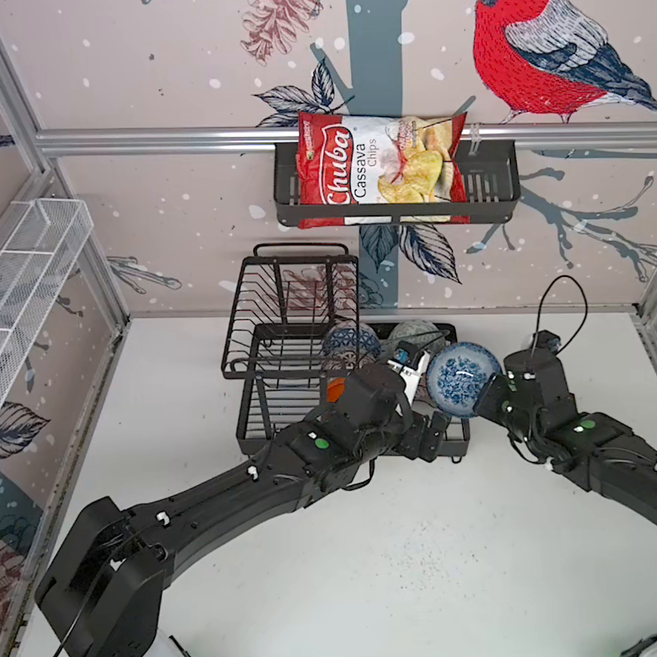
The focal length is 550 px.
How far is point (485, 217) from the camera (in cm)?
94.9
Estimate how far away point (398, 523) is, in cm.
92.6
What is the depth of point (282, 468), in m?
0.56
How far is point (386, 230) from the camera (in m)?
1.15
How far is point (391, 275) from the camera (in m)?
1.23
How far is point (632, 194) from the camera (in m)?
1.09
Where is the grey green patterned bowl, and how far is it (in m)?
(415, 331), 1.129 m
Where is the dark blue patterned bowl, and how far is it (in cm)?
(352, 342), 114.0 cm
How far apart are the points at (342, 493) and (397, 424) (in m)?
0.30
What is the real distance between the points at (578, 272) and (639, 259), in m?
0.13
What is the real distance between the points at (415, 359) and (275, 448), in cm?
22.5
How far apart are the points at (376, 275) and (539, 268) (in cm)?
36.2
